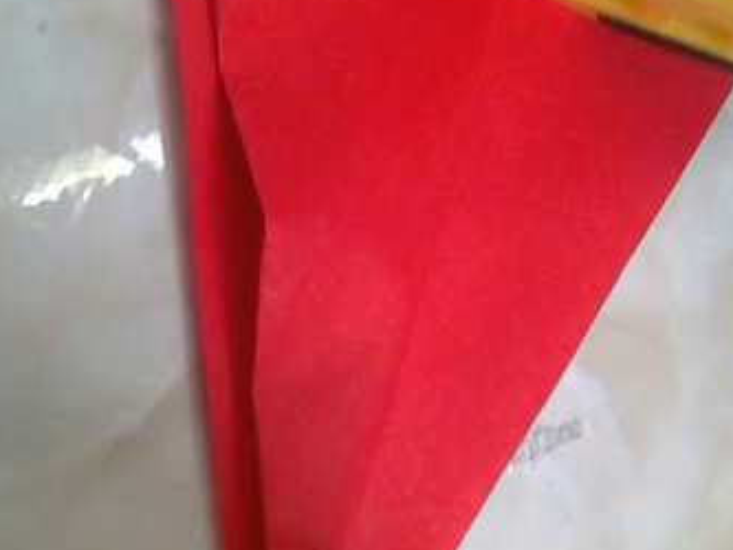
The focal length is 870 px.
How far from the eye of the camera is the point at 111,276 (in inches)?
3.10

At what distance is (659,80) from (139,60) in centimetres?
7.4

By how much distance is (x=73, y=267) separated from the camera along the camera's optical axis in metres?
0.08

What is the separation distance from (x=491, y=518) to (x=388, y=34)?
0.198ft

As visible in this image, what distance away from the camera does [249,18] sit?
8.4 centimetres

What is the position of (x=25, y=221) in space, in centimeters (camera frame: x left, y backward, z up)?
(2.9, -7.4, 0.5)

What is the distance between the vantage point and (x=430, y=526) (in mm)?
102

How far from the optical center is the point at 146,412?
0.267 feet

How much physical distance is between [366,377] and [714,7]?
0.165ft

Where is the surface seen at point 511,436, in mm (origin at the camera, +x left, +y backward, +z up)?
(-18, -110, -21)

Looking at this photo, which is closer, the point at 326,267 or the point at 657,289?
the point at 326,267

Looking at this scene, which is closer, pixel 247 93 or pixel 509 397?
pixel 247 93

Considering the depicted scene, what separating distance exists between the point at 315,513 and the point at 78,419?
0.090 feet

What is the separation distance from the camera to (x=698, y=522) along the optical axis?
0.14m

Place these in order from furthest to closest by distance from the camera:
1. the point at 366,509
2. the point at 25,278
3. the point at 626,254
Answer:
the point at 626,254 → the point at 366,509 → the point at 25,278

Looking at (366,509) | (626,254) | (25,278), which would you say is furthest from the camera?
(626,254)

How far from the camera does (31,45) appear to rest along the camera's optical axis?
0.07 metres

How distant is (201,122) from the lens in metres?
0.08

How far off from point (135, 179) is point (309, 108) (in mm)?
19

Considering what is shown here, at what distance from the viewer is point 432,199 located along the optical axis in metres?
0.10

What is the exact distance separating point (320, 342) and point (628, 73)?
0.06 meters

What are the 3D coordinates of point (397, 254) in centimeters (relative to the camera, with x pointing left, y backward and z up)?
(-0.3, -9.6, 0.2)

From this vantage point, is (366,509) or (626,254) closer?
(366,509)
